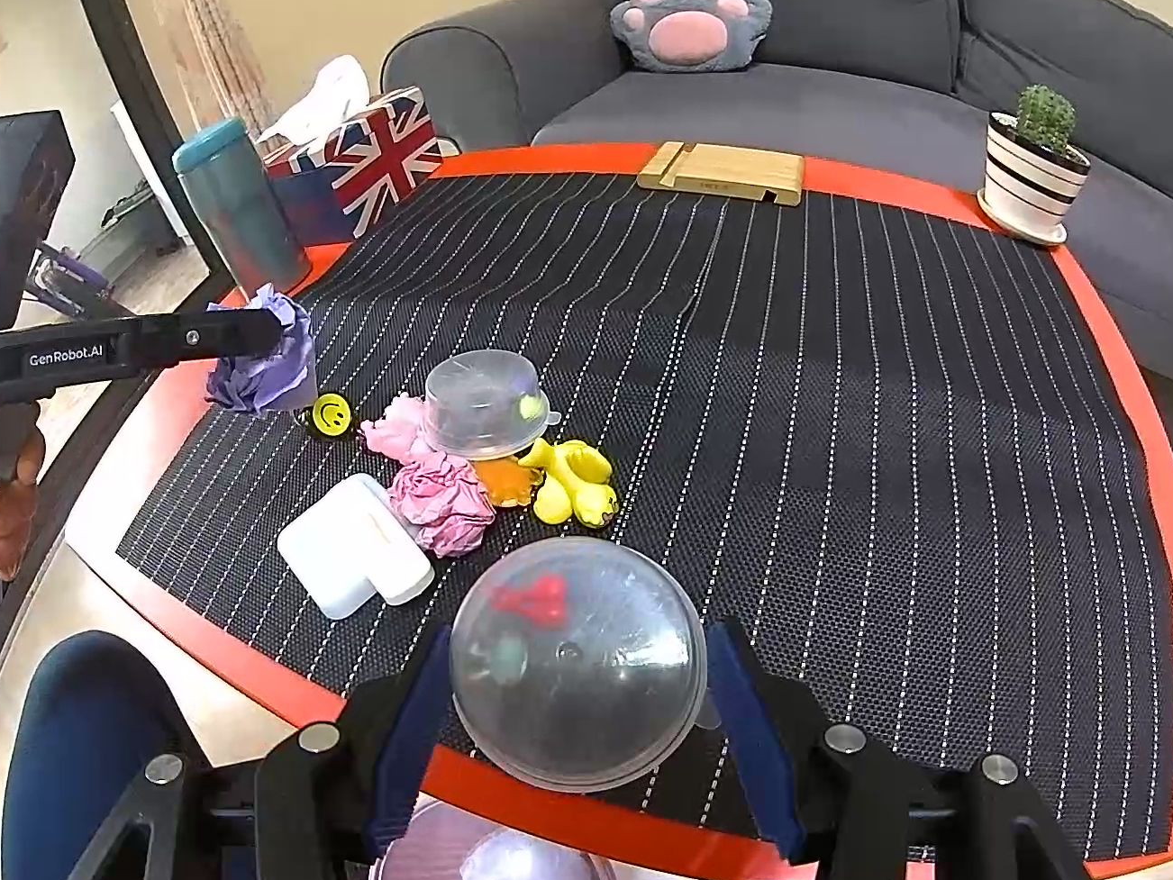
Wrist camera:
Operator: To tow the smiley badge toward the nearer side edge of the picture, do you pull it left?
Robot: Yes.
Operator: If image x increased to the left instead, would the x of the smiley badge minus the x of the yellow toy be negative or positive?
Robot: Positive.
